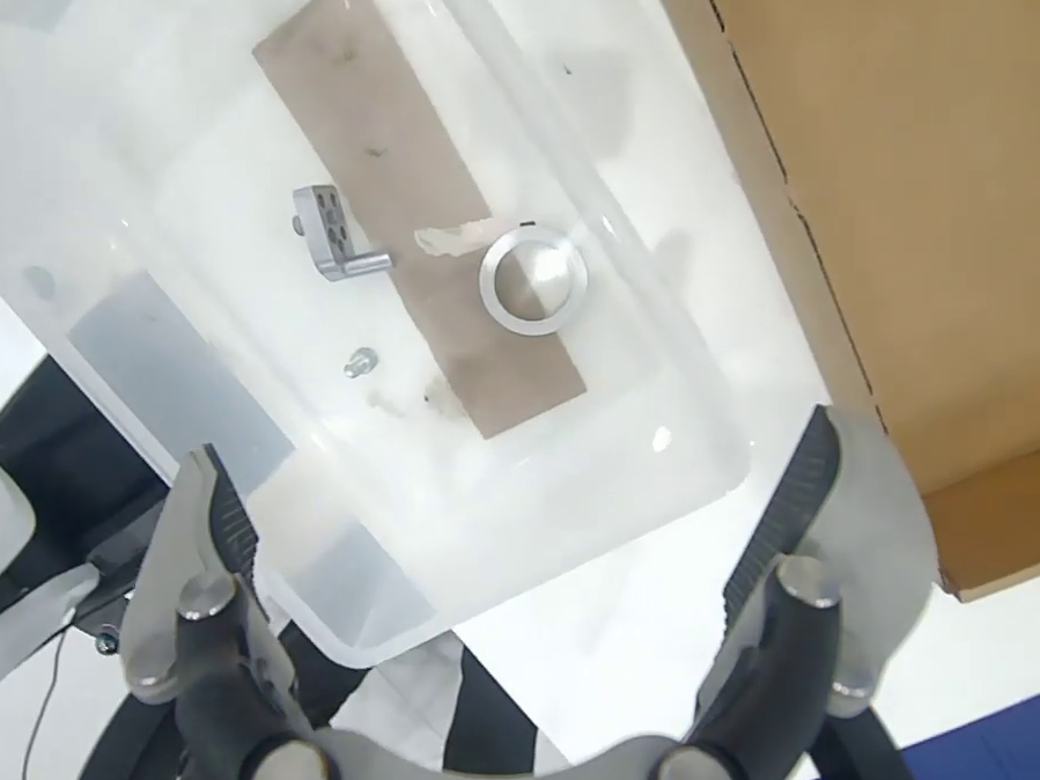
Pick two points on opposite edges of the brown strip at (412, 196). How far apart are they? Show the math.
Real size ≈ 21.6 cm
Endpoints: (302, 9), (541, 413)
Size in the image = √((541 - 302)² + (413 - 9)²) = 469 px
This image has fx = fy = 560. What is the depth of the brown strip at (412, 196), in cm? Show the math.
Distance = focal length · real size / size in the image = 560 · 21.6 / 469 = 25.8 cm
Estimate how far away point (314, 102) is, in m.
0.249
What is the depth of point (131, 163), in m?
0.268
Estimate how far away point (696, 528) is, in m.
0.306
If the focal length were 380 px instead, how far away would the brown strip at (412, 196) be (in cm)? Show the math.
Distance = focal length · real size / size in the image = 380 · 21.6 / 469 = 17.5 cm
